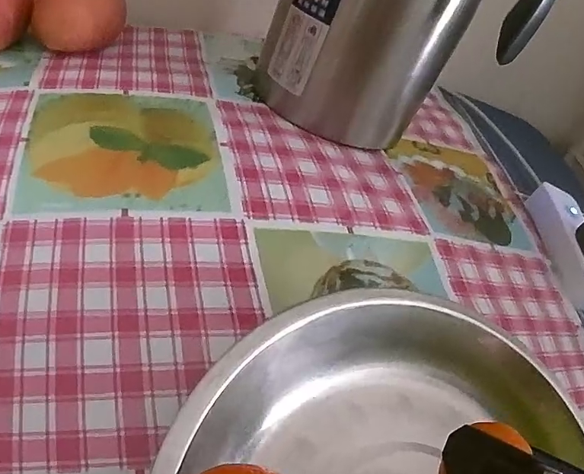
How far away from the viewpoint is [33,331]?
16.7cm

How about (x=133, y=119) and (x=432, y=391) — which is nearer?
(x=432, y=391)

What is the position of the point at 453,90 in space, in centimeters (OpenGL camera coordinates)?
(19.2, 18.4, -52.3)

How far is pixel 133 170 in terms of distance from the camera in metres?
0.245

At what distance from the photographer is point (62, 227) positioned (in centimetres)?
20.7

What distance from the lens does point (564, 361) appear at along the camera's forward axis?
0.900 ft

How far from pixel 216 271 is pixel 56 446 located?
4.29 inches

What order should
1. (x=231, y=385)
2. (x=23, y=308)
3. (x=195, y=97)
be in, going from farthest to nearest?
(x=195, y=97)
(x=23, y=308)
(x=231, y=385)

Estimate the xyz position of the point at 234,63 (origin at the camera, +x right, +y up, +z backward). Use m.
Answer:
(-0.044, 0.149, -0.376)

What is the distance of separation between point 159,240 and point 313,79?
162mm

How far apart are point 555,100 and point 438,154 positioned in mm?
314

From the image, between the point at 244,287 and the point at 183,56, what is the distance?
236 millimetres

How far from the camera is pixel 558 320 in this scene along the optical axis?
0.299m

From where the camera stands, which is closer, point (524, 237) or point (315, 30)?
point (315, 30)

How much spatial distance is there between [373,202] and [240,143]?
0.294 ft

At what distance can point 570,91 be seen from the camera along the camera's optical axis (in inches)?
21.22

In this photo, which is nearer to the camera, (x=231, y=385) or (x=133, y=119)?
(x=231, y=385)

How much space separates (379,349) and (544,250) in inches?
9.20

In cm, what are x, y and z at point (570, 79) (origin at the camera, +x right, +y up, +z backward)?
(36.7, 23.6, -52.3)

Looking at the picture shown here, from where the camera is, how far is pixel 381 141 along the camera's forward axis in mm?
345

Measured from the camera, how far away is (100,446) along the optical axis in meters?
0.146

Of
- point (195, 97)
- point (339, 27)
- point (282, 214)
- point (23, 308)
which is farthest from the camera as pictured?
point (195, 97)

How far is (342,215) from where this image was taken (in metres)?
0.274
